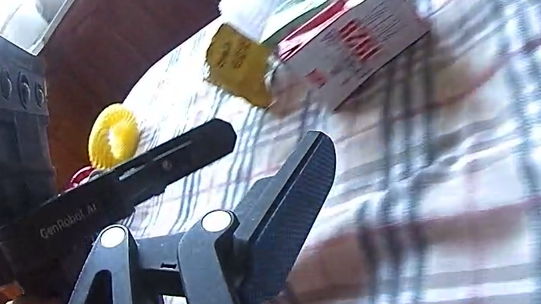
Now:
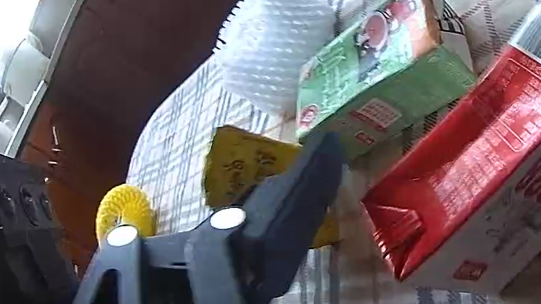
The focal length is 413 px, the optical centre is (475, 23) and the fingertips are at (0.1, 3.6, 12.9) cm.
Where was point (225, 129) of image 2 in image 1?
[223, 27]
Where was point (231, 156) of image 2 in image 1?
[224, 40]
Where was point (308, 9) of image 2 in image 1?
out of view
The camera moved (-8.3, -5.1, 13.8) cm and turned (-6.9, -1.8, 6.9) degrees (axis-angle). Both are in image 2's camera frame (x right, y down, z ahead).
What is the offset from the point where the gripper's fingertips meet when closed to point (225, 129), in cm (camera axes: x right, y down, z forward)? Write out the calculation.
Match in image 1: (223, 27)
Lens distortion: too large to triangulate
Estimated depth ≈ 14.2 cm
Right of the camera ≈ -10.2 cm
Down from the camera ≈ 4.3 cm
Offset = (right, down, depth) - fingertips = (-10.2, 4.3, 14.2) - (0.1, 3.6, 12.9) = (-10.3, 0.7, 1.3) cm
Between the fingers? no
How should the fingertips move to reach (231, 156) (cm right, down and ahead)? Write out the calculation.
Match in image 1: (224, 40)
Lens distortion: too large to triangulate
Estimated depth ≈ 14.1 cm
Right of the camera ≈ -10.0 cm
Down from the camera ≈ 5.4 cm
Offset = (right, down, depth) - fingertips = (-10.0, 5.4, 14.1) - (0.1, 3.6, 12.9) = (-10.1, 1.8, 1.2) cm
Between the fingers? no
